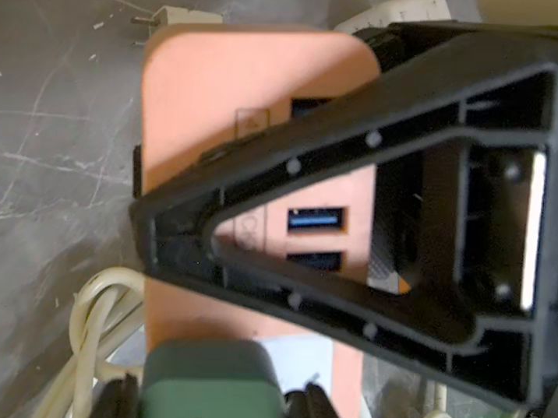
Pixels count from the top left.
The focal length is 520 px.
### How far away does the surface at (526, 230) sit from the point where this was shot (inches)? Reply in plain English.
From the viewpoint of this photo, the surface at (526, 230) is 4.1 in away.

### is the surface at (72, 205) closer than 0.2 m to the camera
nope

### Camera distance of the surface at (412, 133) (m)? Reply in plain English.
The surface at (412, 133) appears at a camera distance of 0.101 m.

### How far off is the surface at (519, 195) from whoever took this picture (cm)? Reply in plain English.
The distance between the lens and the surface at (519, 195) is 10.4 cm.

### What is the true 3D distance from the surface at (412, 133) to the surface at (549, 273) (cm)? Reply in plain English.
The surface at (412, 133) and the surface at (549, 273) are 3.5 cm apart.

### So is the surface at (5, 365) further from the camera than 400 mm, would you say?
nope

